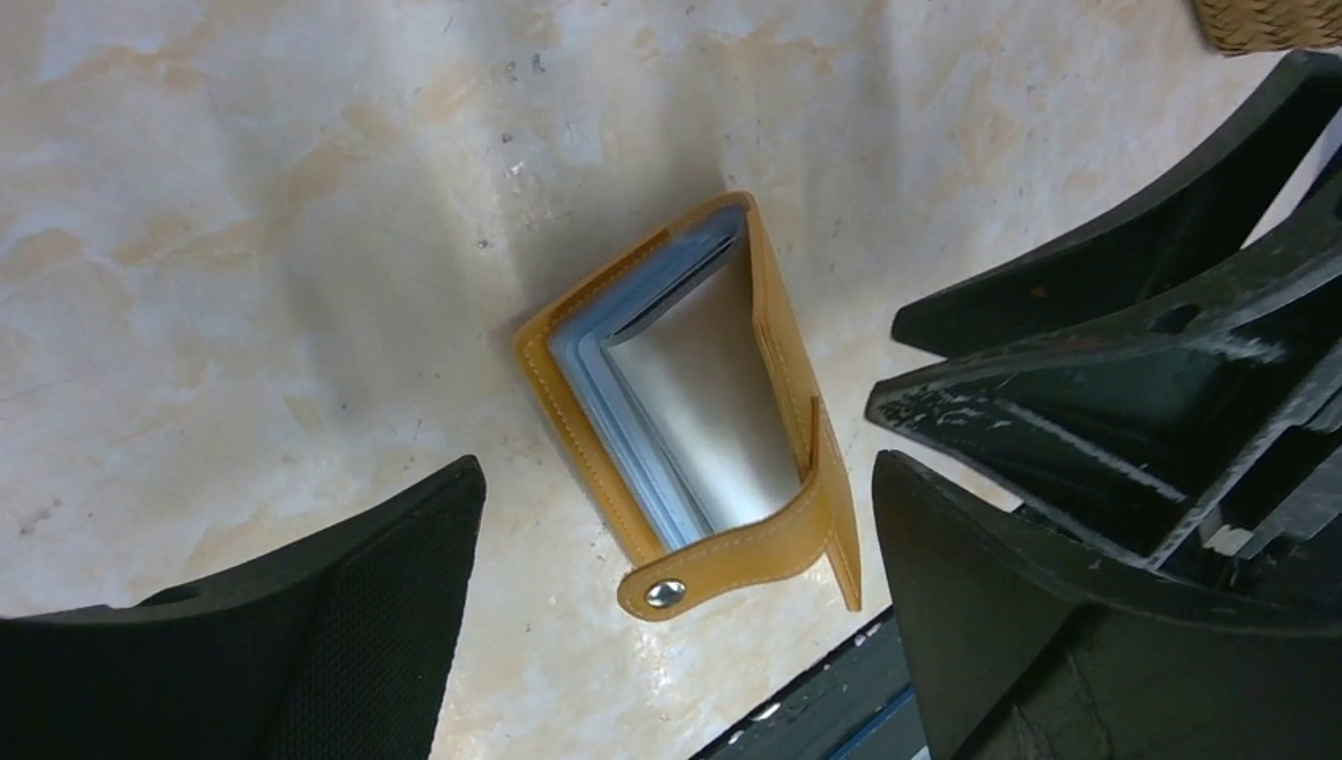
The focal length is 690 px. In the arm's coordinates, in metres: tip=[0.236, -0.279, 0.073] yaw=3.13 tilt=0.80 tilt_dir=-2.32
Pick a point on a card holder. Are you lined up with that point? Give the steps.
Card holder: at (663, 360)
Going straight down, the gripper lands at: (588, 409)
Offset right in the image ≈ 0.017 m
Offset up in the image ≈ 0.014 m
Image right, in the arm's axes = (cos(yaw), sin(yaw)) = (cos(3.13), sin(3.13)) = (-1.000, 0.012)
Image up, in the arm's axes = (-sin(yaw), cos(yaw)) = (-0.012, -1.000)
Move = offset right × image right + offset up × image up = 0.017 × (-1.000, 0.012) + 0.014 × (-0.012, -1.000) = (-0.017, -0.014) m
Goal = tip + move = (0.236, -0.279) + (-0.017, -0.014) = (0.219, -0.293) m
Length of the move = √((-0.017)² + (-0.014)²) = 0.022 m
Lined up (within 0.02 m)? 0.022 ≥ 0.02, so no
